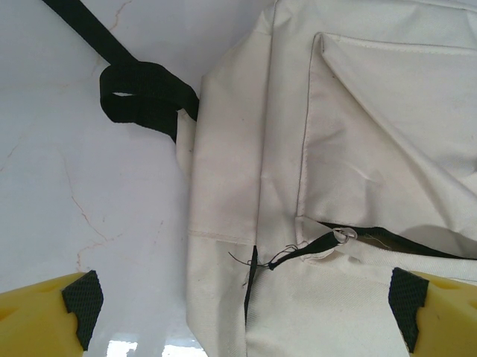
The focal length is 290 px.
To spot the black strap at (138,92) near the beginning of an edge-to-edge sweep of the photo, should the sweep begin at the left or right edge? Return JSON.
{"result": "left"}

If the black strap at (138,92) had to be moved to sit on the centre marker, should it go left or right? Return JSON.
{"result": "right"}

